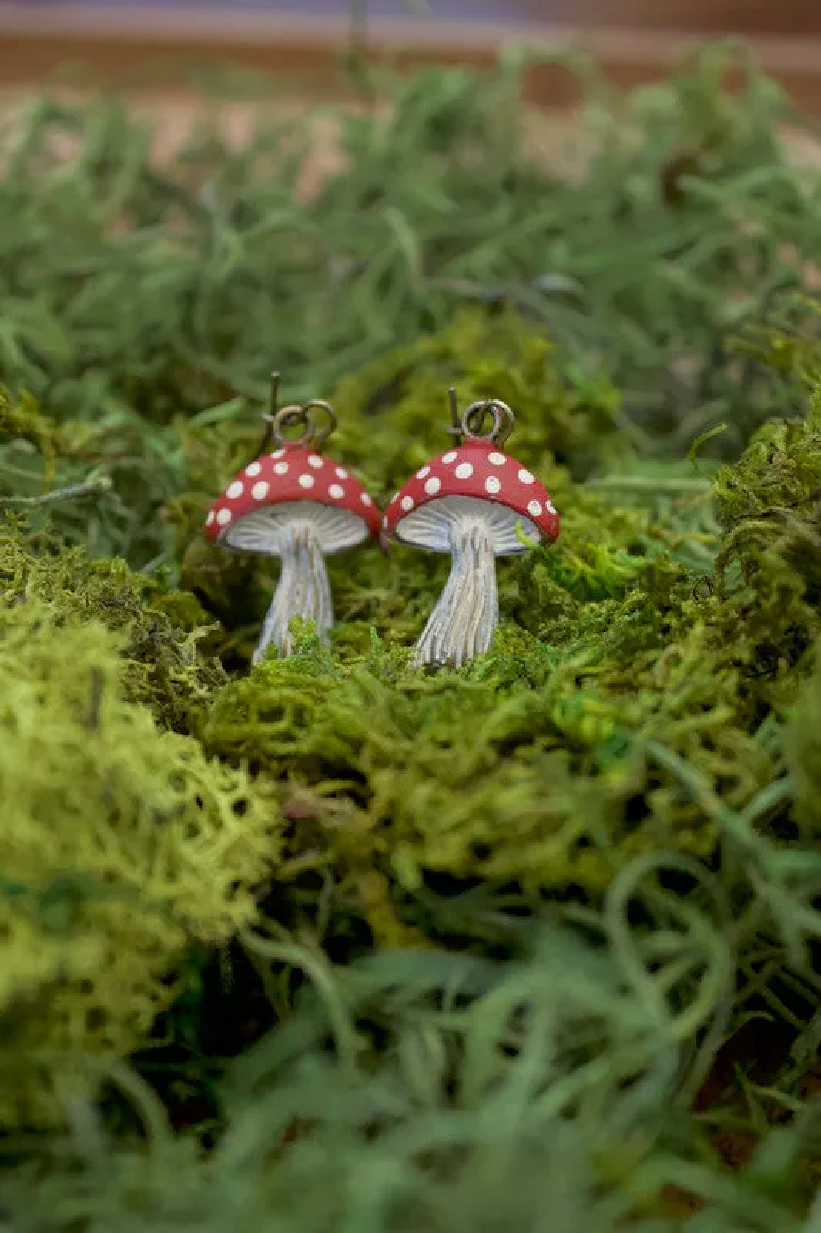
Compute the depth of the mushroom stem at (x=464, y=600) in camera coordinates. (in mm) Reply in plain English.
Looking through the camera, the mushroom stem at (x=464, y=600) is about 206 mm away.
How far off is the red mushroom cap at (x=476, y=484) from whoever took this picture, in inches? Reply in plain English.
The estimated depth of the red mushroom cap at (x=476, y=484) from the camera is 7.9 in.
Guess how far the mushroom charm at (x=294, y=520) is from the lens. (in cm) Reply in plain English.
The mushroom charm at (x=294, y=520) appears at a camera distance of 21.6 cm.
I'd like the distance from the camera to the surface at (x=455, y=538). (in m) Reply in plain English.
The surface at (x=455, y=538) is at a depth of 0.210 m.
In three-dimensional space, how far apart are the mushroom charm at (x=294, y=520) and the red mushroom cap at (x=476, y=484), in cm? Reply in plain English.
The distance from the mushroom charm at (x=294, y=520) to the red mushroom cap at (x=476, y=484) is 2.7 cm.
